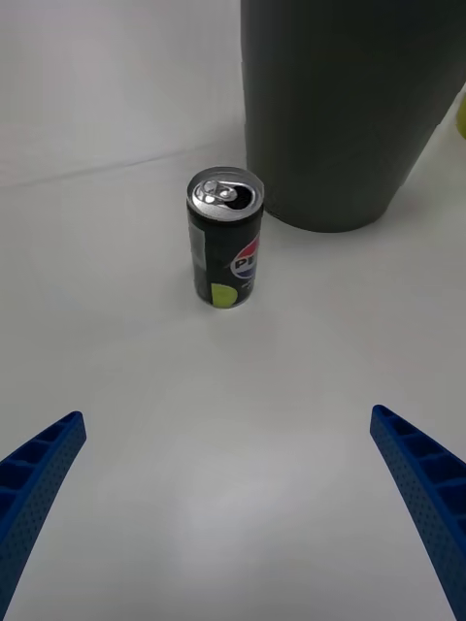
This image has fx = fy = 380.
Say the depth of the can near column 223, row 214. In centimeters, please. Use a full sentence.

The camera sees the can near column 223, row 214 at a depth of 24.7 cm.

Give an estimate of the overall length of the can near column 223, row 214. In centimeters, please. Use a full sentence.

At full length, the can near column 223, row 214 measures close to 11.2 cm.

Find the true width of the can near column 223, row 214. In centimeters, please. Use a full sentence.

In reality, the can near column 223, row 214 is 4.8 cm wide.

